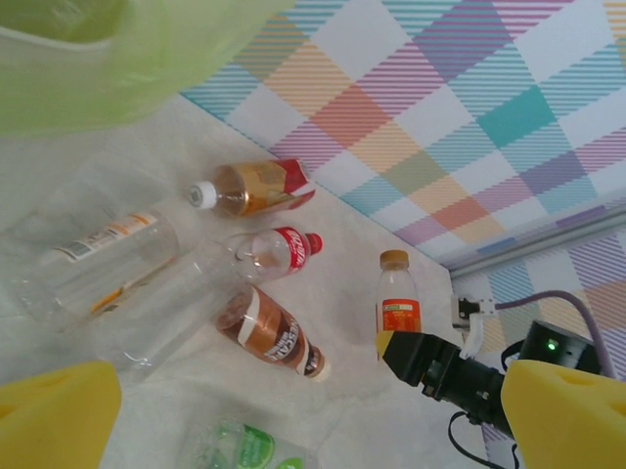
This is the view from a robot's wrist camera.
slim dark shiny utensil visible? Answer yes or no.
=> No.
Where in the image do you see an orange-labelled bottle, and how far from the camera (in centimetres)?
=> <396, 308>, 48.8 cm
